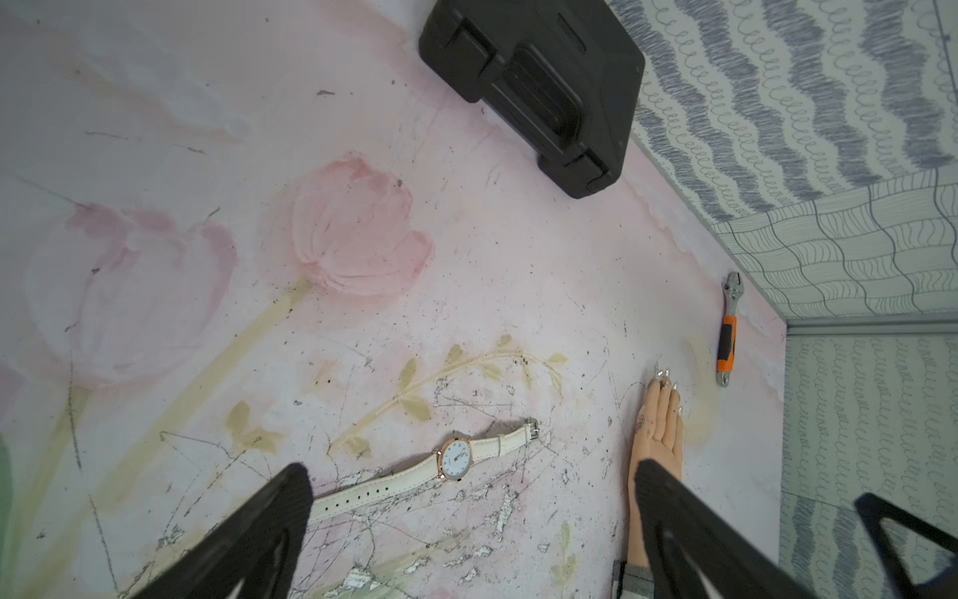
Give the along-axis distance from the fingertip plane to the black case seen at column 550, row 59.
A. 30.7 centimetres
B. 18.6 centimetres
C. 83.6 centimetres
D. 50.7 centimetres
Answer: A
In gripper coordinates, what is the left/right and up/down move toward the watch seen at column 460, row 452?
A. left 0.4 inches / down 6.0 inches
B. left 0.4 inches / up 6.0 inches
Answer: A
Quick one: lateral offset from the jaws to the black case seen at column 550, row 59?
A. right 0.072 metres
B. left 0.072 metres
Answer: A
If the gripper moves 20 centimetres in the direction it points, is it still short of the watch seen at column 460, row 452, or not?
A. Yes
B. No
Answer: B
